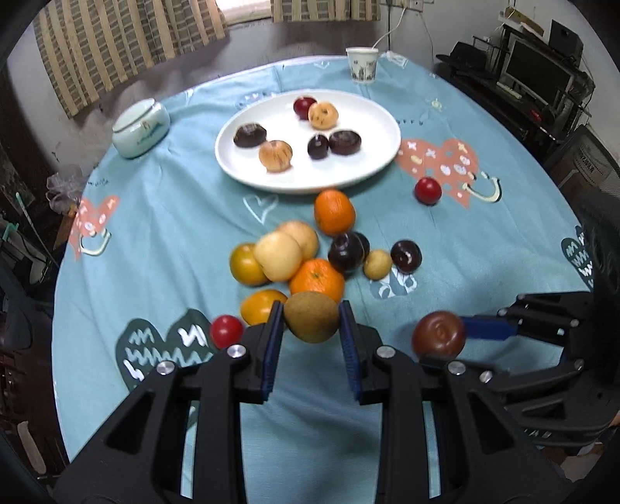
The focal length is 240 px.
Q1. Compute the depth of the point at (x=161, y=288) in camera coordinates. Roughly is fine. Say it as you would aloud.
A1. Nine inches

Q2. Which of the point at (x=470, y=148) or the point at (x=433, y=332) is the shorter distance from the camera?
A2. The point at (x=433, y=332)

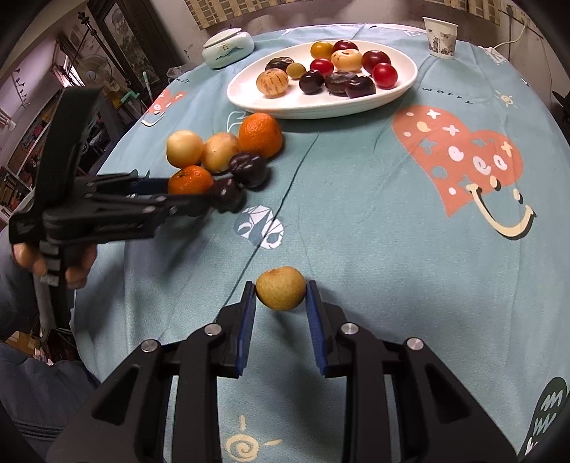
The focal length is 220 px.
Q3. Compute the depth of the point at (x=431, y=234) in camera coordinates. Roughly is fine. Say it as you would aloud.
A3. Five inches

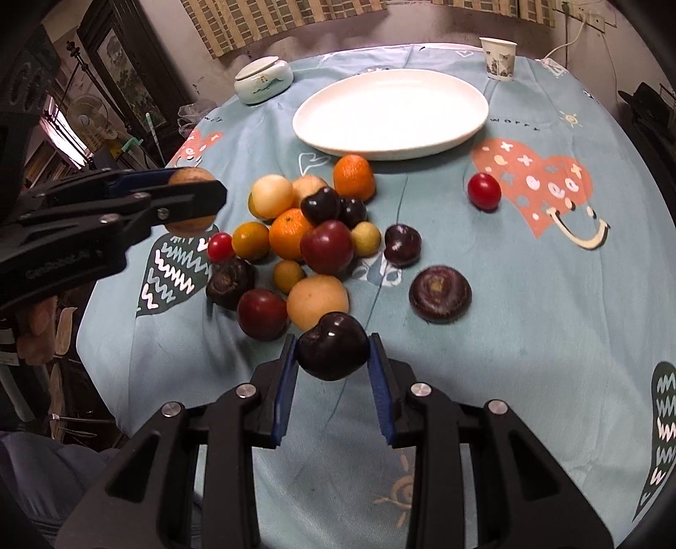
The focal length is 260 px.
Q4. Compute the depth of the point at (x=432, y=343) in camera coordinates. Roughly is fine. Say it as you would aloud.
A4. Seven inches

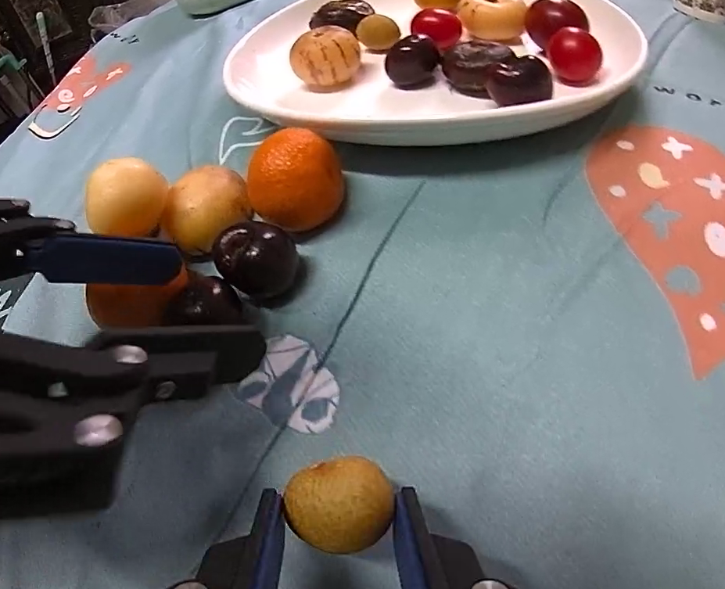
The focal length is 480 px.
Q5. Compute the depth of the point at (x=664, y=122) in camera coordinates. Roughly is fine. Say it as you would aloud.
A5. Eight inches

